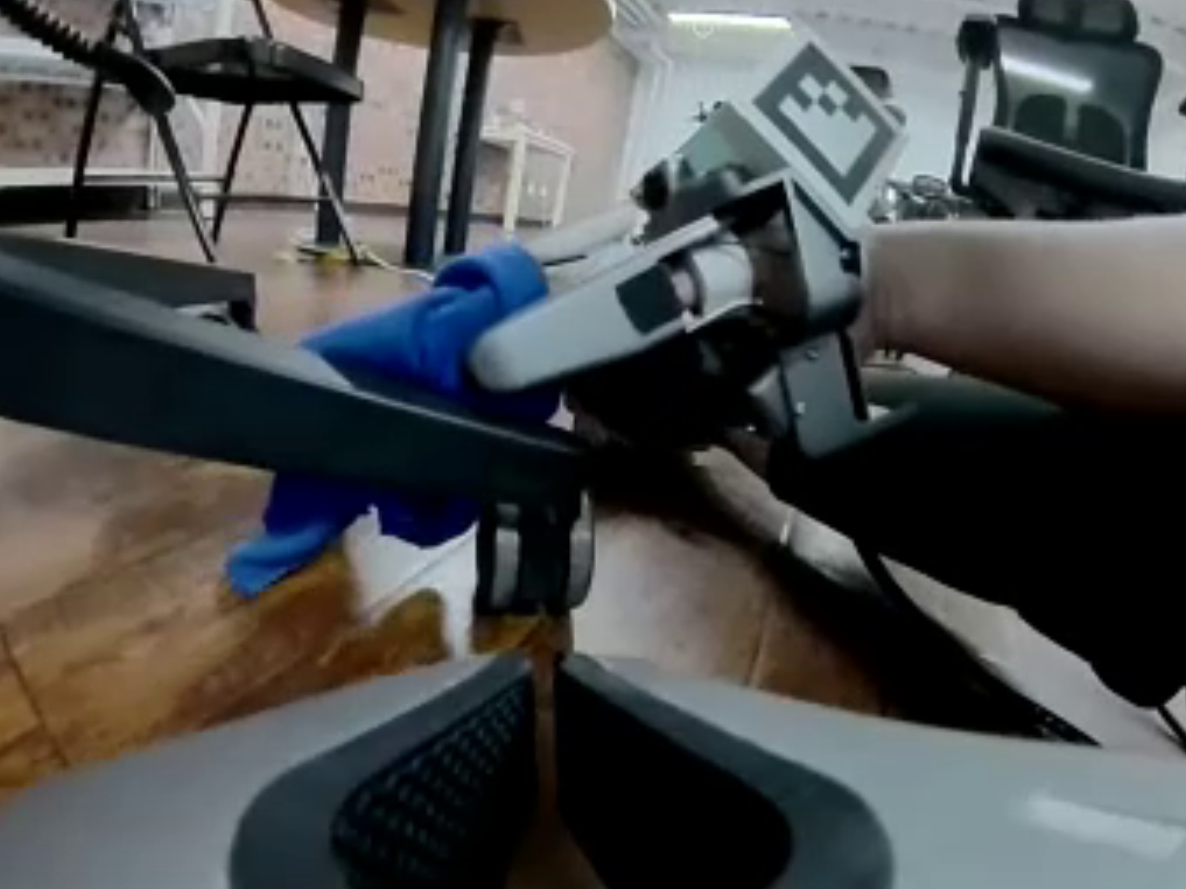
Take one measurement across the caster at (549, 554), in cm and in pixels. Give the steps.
Real size ~ 5.0 cm
Edge pixels: (477, 554), (593, 554)
Apparent size = 593 - 477 = 116 px
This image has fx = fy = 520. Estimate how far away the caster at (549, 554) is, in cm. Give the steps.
Depth = focal length * real size / apparent size = 520 * 5.0 / 116 = 22.4 cm
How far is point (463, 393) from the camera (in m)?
0.194
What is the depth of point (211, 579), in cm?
22.4
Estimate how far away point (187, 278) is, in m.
0.363
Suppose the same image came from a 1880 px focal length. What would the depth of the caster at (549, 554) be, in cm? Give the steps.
Depth = focal length * real size / apparent size = 1880 * 5.0 / 116 = 81.0 cm
